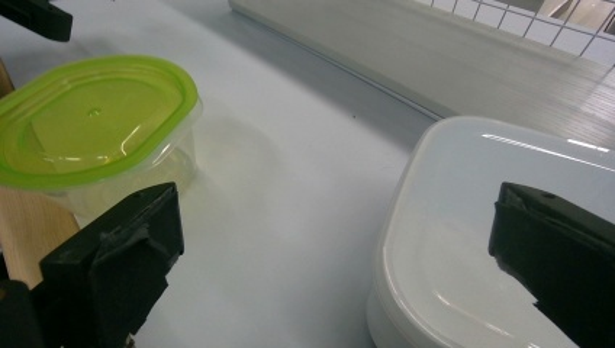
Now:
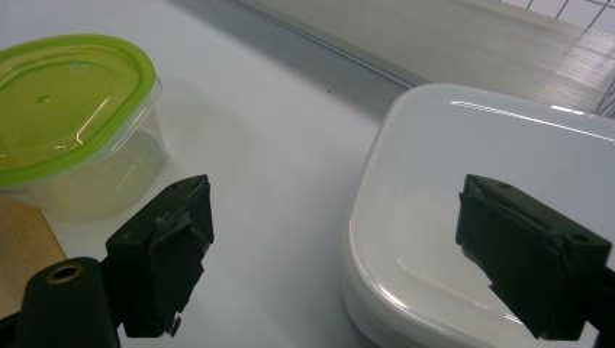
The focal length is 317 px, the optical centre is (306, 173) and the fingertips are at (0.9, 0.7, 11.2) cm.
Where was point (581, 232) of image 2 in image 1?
out of view
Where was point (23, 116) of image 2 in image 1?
[73, 127]
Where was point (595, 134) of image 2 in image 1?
out of view
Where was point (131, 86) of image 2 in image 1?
[174, 105]
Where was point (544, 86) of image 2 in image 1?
[569, 122]
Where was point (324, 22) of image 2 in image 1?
[352, 51]
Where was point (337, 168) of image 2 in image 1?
[361, 193]
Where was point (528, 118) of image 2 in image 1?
[557, 153]
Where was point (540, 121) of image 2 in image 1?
[568, 157]
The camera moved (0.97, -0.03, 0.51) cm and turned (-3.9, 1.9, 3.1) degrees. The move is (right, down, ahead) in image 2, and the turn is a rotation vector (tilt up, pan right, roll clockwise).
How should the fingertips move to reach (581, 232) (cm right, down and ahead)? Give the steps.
Match in image 1: out of view, so can't triangulate
Estimated depth ≈ 6.4 cm
Right of the camera = (x − centre x) × depth ÷ focal length = (581 − 306) × 6.4 ÷ 317 = 5.6 cm
Down from the camera = (y − centre y) × depth ÷ focal length = (232 − 173) × 6.4 ÷ 317 = 1.2 cm
Offset = (right, down, depth) − fingertips = (5.6, 1.2, 6.4) − (0.9, 0.7, 11.2) = (4.7, 0.5, -4.8) cm
Between the fingers? maybe
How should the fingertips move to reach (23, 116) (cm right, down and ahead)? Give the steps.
Match in image 1: (73, 127)
Lens distortion: small
With the camera's turn undone = (73, 127) rotated by (3.9, -1.9, -3.1) degrees = (51, 117)
Parallax in x = 51 − 23 = 28 px
Pixels from centre = 51 − 306 = -255 px
Depth = (focal length × move right − pixels from centre × move ahead) ÷ parallax = (317 × 0.97 − (-255) × 0.51) ÷ 28 = (307.49 − (-130.05)) ÷ 28 = 437.54 ÷ 28 = 15.6 cm
Right of the camera ≈ -14.1 cm
Down from the camera ≈ -2.8 cm
Offset = (right, down, depth) − fingertips = (-14.1, -2.8, 15.6) − (0.9, 0.7, 11.2) = (-15.0, -3.5, 4.4) cm
Between the fingers? no
